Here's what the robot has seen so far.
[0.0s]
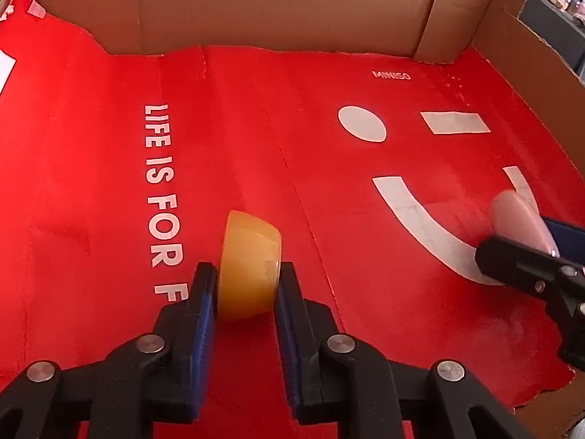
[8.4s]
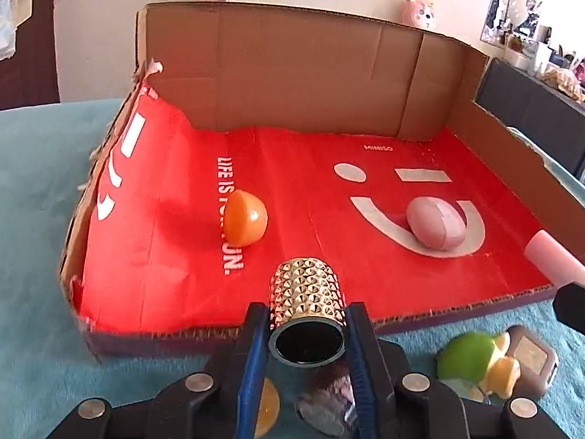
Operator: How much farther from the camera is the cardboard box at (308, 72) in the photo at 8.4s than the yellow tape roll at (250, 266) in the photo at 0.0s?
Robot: 23.8 cm
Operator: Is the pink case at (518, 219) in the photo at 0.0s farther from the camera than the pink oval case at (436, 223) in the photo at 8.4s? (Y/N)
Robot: N
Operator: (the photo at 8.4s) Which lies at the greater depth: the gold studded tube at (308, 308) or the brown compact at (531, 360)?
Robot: the brown compact
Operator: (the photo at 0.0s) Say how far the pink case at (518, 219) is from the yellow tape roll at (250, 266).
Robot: 12.7 cm
